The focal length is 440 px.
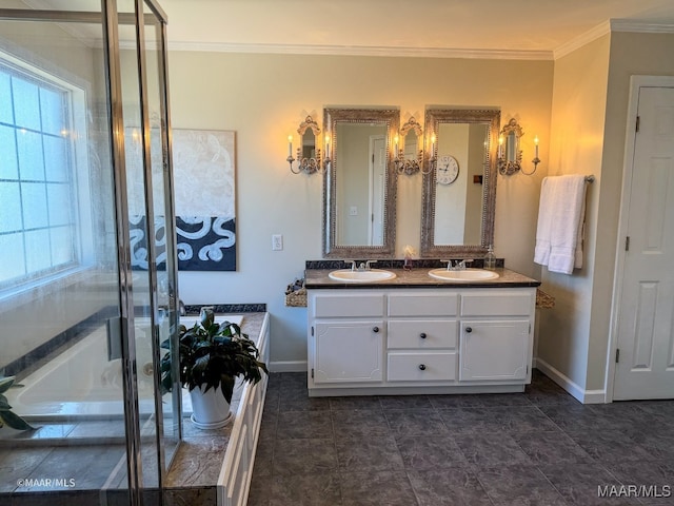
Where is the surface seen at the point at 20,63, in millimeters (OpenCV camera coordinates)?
(-848, -507, 1175)

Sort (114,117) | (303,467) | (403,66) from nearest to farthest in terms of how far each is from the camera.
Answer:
(114,117)
(303,467)
(403,66)

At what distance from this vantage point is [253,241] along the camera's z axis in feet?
11.0

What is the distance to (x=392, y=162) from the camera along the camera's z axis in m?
3.31

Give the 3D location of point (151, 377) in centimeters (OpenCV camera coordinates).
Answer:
(-61, 41, 143)

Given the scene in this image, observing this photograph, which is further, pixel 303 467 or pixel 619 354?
pixel 619 354

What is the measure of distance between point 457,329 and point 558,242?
36.8 inches

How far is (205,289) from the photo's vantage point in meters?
3.37

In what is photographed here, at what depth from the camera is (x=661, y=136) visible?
279 cm

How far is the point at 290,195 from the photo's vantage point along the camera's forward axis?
332 cm

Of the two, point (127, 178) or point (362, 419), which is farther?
point (362, 419)

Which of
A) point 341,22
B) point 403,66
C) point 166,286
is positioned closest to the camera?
point 166,286

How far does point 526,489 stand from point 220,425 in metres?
1.48

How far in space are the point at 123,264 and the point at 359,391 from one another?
2197 mm

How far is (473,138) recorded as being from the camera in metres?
3.36

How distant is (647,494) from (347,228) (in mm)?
2317

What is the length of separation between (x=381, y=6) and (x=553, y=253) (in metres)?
1.99

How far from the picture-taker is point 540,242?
3275 mm

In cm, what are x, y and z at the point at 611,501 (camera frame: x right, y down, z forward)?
(126, 114, 202)

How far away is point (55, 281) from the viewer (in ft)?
4.12

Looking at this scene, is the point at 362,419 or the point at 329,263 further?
the point at 329,263

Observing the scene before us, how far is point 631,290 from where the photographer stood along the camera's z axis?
2900mm

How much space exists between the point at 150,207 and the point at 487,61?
2.85 meters
